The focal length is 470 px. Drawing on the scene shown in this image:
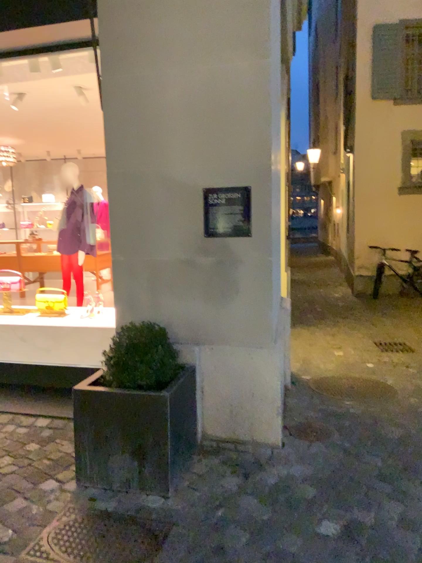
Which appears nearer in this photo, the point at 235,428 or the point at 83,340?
the point at 235,428

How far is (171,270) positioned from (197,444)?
1.02 metres

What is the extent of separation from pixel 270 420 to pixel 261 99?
1.81 m

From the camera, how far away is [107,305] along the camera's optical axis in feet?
13.5

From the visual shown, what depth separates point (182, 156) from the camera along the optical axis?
8.74 ft

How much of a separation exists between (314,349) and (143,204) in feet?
9.51

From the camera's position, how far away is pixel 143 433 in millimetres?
2246

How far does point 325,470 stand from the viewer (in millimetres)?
2438

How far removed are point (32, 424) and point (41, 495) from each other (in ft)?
2.79

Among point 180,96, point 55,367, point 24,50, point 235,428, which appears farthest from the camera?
point 55,367

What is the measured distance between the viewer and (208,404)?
9.20ft

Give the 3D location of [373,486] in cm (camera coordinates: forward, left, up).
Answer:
(230, -81, -104)

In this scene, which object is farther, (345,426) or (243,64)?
(345,426)

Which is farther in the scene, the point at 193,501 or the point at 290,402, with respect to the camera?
the point at 290,402

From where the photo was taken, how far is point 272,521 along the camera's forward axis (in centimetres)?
204

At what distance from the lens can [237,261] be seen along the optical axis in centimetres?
267

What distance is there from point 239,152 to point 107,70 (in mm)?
918

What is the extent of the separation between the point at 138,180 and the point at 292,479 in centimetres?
184

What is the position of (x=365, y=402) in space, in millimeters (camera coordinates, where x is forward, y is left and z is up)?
(3428, -1137, -934)

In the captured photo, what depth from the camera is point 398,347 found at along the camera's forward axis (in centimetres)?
498

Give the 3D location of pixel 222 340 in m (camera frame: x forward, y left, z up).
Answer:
(2.75, -0.07, -0.39)

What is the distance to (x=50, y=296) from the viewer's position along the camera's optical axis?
13.7 feet

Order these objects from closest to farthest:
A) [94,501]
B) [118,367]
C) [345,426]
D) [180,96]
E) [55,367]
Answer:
[94,501], [118,367], [180,96], [345,426], [55,367]
